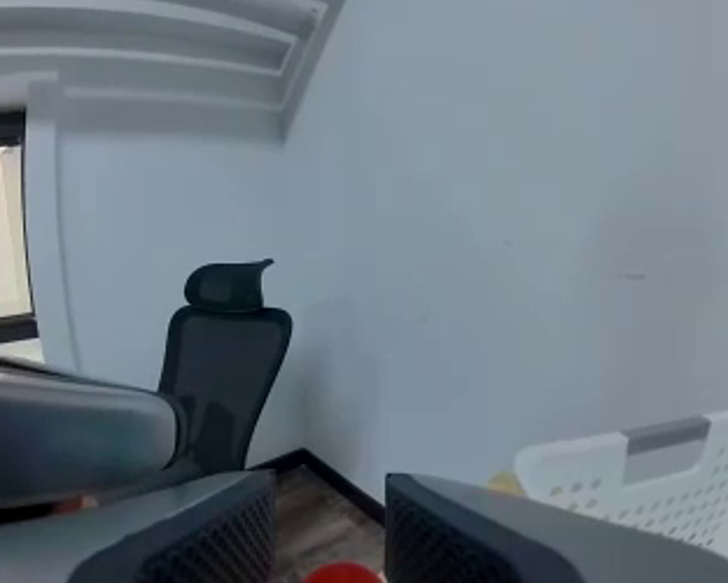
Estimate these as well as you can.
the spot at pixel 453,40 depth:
806 mm
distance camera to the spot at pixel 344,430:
1407 mm
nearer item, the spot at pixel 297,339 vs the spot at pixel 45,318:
the spot at pixel 45,318
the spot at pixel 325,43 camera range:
1179 mm
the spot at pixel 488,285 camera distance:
854 mm
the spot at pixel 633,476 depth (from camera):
197 mm
